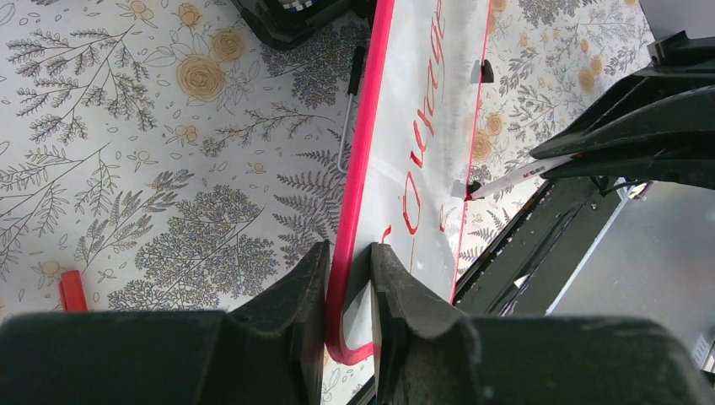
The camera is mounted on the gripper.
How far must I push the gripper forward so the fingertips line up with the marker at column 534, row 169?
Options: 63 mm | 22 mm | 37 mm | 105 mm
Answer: 105 mm
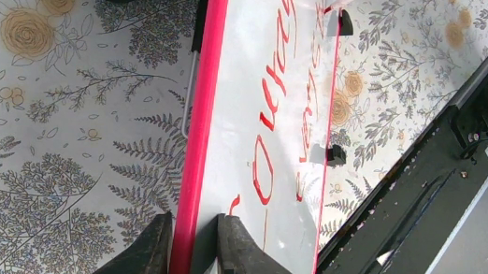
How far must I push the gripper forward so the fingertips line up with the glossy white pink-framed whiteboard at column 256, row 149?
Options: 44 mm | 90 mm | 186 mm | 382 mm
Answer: 44 mm
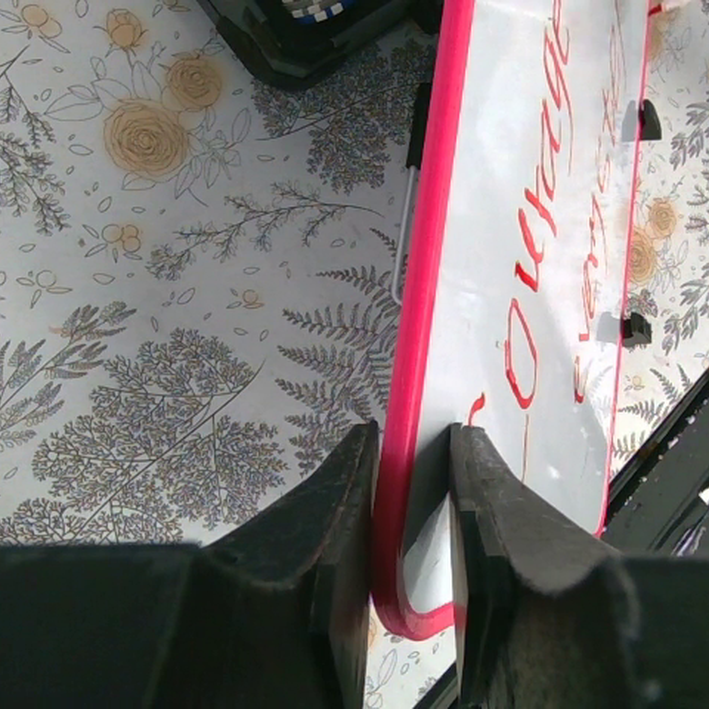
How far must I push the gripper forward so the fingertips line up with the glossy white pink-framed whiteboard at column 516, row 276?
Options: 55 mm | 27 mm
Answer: 55 mm
